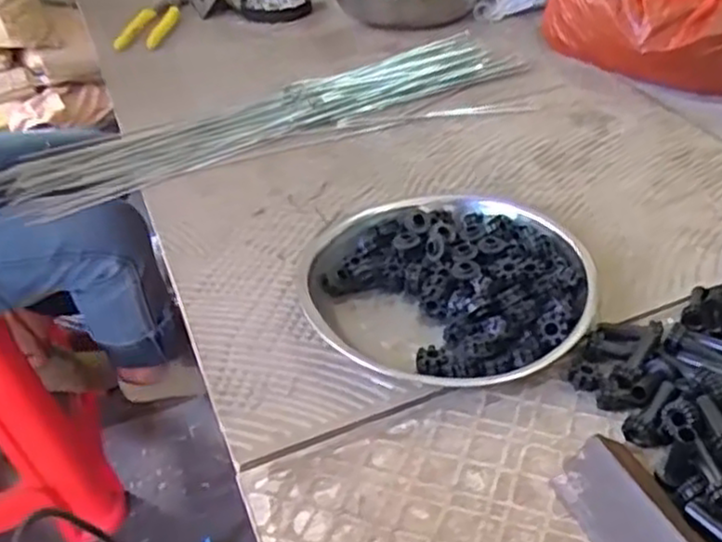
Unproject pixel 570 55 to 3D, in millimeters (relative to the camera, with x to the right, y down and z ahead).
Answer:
(231, -238, 805)

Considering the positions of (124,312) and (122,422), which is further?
(122,422)

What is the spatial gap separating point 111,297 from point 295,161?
538 mm

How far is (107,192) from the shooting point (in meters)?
0.681

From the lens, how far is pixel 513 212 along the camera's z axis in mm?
538

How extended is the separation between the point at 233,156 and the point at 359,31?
33.5 cm

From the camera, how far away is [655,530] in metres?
0.325

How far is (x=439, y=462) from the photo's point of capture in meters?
0.393

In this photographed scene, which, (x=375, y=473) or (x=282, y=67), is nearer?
(x=375, y=473)

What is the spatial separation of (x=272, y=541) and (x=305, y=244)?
0.242m

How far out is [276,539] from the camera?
0.364 m

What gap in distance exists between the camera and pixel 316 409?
1.401 feet

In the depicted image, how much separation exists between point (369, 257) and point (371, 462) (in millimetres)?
162

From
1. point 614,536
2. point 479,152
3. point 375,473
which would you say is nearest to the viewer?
point 614,536

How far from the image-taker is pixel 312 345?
0.471 metres

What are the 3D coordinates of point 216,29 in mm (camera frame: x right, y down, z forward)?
(-177, -300, 963)

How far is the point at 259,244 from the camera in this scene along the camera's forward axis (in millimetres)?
562

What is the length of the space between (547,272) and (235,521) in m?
1.041

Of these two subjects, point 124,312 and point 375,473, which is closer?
point 375,473

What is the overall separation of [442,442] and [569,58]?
1.805 ft

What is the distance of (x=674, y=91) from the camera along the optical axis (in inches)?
27.66

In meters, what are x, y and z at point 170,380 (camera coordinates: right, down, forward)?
(-0.327, 0.191, 1.338)

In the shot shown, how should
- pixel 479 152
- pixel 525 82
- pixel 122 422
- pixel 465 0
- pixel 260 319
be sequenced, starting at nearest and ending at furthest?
pixel 260 319 → pixel 479 152 → pixel 525 82 → pixel 465 0 → pixel 122 422
